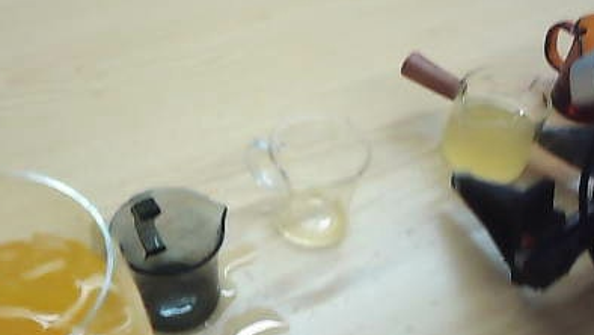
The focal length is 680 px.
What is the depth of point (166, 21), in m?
0.576
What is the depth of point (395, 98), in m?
0.524
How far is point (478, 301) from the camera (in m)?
0.404
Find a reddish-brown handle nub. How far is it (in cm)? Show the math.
Location: (421, 70)
Edges: (404, 60), (459, 89)
Apparent size = √((459 − 404)² + (89 − 60)²) = 62 px
Real size ≈ 4.4 cm
Distance = focal length × real size ÷ apparent size = 680 × 4.4 ÷ 62 = 48.3 cm
